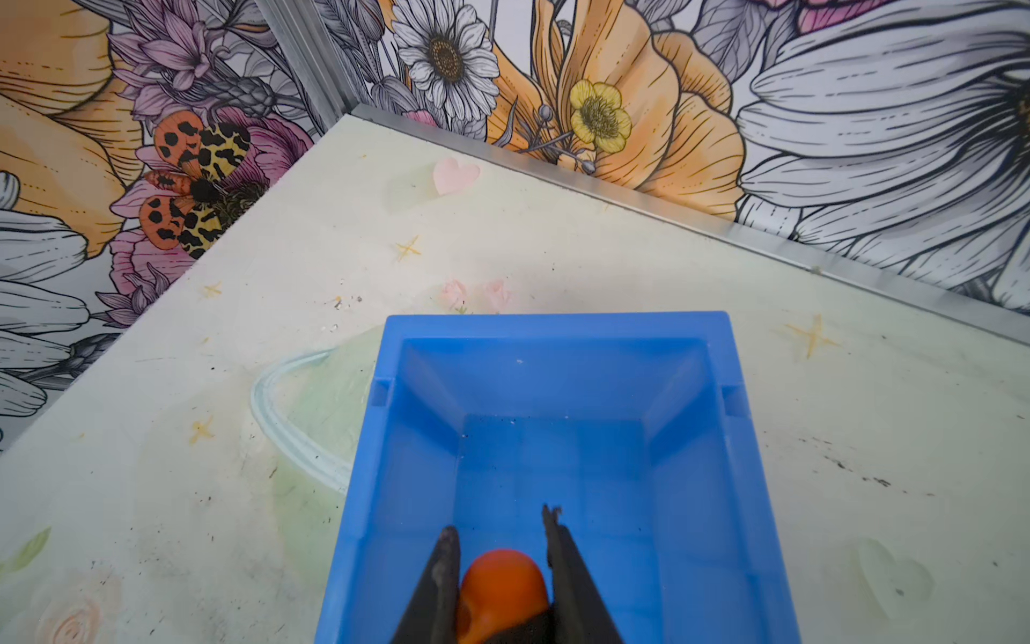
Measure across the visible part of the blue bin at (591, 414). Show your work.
True span ≈ 15.2 cm
Edges: (351, 478), (763, 478)
Span in the image = 763 - 351 = 412 px
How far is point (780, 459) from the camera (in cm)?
22.5
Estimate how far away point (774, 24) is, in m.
0.211
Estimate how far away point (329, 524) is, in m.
0.246
